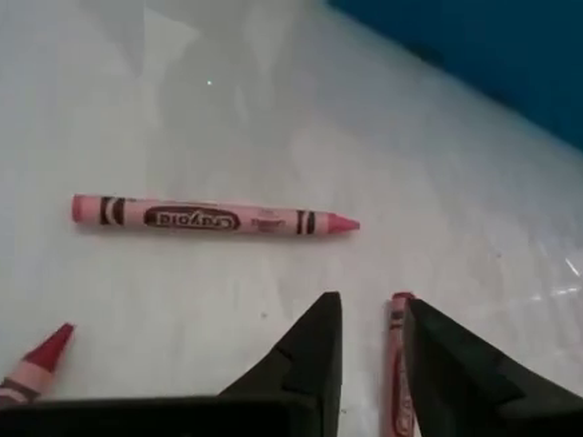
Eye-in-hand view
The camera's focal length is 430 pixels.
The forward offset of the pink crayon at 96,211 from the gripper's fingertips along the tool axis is 1 inch.
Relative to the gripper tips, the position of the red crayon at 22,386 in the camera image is lower.
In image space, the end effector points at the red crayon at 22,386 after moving down.
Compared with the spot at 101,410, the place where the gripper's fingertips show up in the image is higher.
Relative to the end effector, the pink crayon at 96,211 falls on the left.
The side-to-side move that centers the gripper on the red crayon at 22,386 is 3 inches left.
